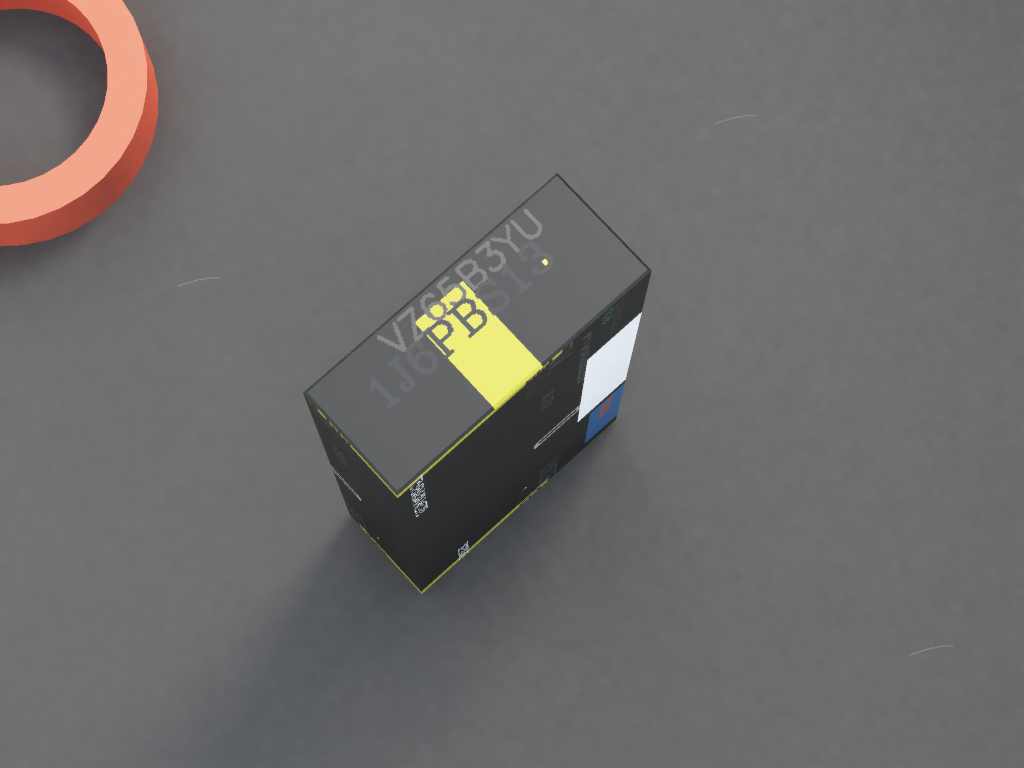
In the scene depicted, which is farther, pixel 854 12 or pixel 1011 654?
pixel 854 12

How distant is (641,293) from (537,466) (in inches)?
4.74

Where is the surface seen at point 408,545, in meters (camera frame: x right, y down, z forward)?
(-0.030, 0.047, 0.612)

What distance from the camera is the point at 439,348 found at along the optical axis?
0.544m

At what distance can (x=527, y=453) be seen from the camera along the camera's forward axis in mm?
636

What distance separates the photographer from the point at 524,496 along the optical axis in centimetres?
70.2

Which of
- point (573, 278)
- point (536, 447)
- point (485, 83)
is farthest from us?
point (485, 83)

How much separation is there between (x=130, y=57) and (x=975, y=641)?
0.350 m

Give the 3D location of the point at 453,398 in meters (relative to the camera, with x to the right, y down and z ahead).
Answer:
(-0.015, 0.004, 0.540)

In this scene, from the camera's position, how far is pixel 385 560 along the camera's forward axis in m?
0.708

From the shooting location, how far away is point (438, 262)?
0.733 metres

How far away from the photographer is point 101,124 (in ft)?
2.359

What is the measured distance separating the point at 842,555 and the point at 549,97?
0.630 ft

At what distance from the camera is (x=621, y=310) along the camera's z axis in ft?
1.847

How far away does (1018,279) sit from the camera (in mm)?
733

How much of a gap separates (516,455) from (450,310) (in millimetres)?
89
